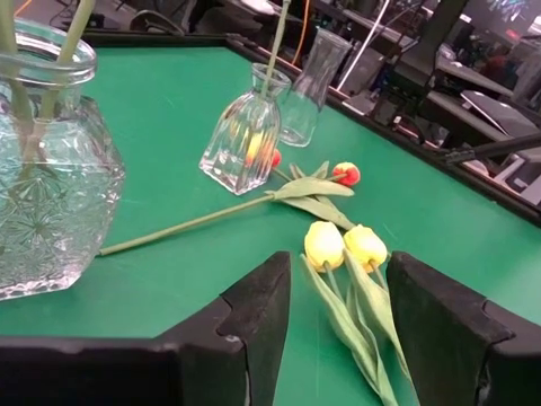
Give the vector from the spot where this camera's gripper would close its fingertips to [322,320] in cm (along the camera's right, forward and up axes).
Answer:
(2.0, 15.3, -6.5)

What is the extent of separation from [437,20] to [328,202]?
41.6 cm

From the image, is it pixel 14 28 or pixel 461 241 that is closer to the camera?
pixel 14 28

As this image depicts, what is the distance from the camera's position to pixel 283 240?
1.048 ft

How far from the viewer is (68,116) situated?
16.4 centimetres

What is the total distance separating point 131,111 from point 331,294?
0.293 metres

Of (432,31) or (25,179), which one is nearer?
(25,179)

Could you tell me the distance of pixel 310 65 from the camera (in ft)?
1.519

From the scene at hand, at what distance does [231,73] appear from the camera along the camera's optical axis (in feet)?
2.105

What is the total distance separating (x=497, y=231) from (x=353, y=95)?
417mm

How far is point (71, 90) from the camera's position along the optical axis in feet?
0.521

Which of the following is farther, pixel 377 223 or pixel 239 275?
pixel 377 223

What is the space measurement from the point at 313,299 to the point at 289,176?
17.7 centimetres

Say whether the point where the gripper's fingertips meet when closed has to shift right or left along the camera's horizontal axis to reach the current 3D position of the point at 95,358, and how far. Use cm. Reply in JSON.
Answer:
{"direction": "left", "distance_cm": 3.5}

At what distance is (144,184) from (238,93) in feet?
1.019

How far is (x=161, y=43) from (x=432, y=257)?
1.718 ft

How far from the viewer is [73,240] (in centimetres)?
18.4

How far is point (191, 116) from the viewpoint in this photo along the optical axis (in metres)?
0.445

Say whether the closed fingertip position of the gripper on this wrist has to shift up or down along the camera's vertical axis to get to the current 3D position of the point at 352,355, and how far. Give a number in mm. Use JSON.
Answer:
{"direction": "down", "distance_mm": 84}

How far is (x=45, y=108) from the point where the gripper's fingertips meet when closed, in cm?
13.3

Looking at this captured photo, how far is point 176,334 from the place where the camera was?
2.42 inches

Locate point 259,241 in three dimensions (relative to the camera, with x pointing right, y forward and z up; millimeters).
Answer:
(-8, 306, -33)

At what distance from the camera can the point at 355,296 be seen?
10.67 inches

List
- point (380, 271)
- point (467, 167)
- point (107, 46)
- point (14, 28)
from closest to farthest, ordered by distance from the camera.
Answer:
point (380, 271) < point (14, 28) < point (107, 46) < point (467, 167)

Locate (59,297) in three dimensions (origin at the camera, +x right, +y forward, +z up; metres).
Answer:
(-0.114, 0.205, -0.051)

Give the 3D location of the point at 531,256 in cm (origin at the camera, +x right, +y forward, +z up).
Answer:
(38.8, 51.3, -8.0)

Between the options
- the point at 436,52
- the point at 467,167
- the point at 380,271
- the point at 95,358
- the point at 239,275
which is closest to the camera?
the point at 95,358
